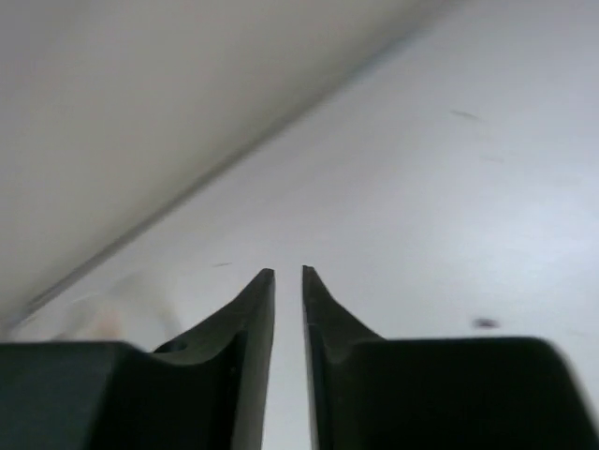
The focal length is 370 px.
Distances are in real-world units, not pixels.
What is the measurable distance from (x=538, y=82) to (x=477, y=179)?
0.103 meters

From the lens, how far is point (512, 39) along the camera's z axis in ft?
1.136

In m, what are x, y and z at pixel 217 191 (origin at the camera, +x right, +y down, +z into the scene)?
(-0.110, -0.047, 0.486)

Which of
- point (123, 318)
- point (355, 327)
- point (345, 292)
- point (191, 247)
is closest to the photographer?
point (355, 327)

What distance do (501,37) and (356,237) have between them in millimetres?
237

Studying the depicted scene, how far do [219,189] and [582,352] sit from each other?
1.332 feet

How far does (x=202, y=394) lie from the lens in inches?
1.91

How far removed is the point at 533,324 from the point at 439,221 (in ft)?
0.355

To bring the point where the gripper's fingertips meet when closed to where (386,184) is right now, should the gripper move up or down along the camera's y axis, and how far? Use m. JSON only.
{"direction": "up", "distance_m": 0.062}

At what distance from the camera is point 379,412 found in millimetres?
30

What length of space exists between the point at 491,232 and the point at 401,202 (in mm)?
83

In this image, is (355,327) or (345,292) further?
(345,292)

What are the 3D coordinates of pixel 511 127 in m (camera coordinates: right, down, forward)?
(0.186, -0.088, 0.324)

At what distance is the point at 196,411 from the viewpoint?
0.052 meters

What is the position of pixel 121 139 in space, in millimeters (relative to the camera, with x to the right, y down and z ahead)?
(-214, -105, 437)

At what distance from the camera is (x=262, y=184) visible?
452 mm

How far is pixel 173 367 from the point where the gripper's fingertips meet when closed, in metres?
0.108

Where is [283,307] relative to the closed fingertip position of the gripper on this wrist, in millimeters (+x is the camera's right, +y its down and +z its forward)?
(-14, 64, 241)

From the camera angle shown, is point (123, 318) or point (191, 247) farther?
point (123, 318)

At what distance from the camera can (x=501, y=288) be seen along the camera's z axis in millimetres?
291

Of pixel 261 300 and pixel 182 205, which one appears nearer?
pixel 261 300

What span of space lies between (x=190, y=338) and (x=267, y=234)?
0.347 metres

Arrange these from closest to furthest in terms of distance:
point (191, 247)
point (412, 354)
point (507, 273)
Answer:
point (412, 354) < point (507, 273) < point (191, 247)

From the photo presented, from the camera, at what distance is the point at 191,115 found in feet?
1.446

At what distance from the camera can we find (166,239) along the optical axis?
1.676 ft

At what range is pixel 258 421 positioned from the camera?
9.4 cm

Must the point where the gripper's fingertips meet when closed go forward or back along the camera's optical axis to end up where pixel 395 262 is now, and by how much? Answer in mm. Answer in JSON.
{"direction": "forward", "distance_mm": 191}
